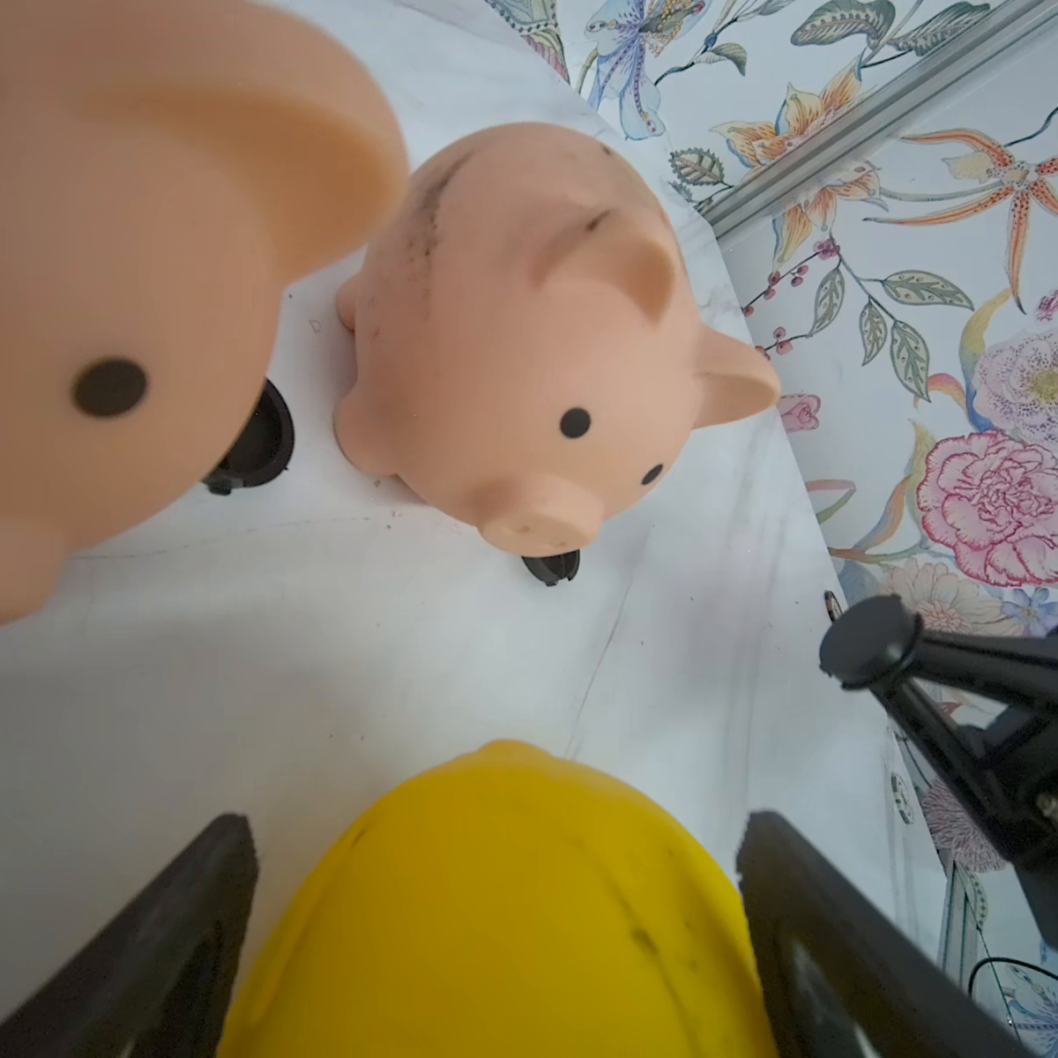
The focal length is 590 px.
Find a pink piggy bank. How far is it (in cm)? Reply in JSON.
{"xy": [544, 365], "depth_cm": 13.6}
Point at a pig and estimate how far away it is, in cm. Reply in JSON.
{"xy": [3, 211], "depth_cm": 5.0}
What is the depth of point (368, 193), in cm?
6.5
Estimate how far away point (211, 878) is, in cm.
8.0
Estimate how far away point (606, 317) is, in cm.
13.5
